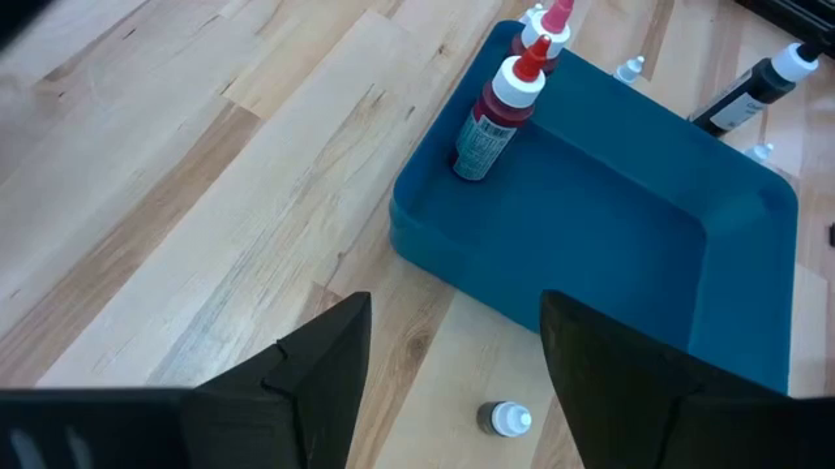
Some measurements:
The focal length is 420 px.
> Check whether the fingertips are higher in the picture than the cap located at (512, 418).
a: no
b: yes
b
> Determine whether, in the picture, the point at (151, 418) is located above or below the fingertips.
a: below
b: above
a
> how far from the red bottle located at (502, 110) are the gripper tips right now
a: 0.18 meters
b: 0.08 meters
a
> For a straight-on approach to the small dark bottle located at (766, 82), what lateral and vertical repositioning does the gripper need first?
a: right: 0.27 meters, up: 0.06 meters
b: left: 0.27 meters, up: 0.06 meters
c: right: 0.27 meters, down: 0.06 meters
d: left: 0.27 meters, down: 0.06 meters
a
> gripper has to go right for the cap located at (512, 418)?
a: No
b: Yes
b
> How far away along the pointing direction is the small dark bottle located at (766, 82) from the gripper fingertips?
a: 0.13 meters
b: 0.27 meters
b
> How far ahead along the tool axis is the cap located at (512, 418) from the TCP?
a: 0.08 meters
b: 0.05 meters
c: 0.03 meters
a
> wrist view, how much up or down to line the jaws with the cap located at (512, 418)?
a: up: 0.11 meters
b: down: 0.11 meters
b
